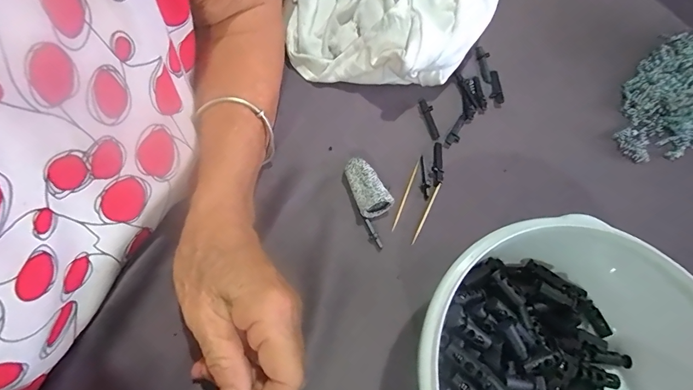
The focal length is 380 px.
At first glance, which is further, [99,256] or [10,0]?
[99,256]

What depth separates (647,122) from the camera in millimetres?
318

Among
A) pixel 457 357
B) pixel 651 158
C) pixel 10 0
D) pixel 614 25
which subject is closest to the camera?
pixel 10 0

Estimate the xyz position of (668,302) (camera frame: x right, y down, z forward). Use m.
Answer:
(0.186, 0.062, 0.219)

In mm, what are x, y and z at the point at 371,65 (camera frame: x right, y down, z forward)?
(21, -105, 307)

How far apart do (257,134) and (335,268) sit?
0.360ft

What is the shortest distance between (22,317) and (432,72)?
305 mm

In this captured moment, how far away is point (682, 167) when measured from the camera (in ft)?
0.99

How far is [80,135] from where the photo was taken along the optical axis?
0.583 feet

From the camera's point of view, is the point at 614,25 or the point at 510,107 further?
the point at 614,25

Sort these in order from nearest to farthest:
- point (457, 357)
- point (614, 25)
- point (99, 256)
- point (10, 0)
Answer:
point (10, 0)
point (457, 357)
point (99, 256)
point (614, 25)

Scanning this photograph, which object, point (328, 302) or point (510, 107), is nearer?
point (328, 302)

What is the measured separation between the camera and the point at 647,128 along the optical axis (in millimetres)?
316

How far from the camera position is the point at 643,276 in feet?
0.72

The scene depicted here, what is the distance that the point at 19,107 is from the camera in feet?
0.49

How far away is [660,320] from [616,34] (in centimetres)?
29.3

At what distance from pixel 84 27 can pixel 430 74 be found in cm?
23.6

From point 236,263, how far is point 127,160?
8.1cm

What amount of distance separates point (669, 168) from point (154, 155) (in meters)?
0.38

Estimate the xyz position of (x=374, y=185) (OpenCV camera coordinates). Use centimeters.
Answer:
(2.1, -0.7, 27.7)

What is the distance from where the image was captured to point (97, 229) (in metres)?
0.21

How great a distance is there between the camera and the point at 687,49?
338 mm

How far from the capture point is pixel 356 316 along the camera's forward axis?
26.1 centimetres
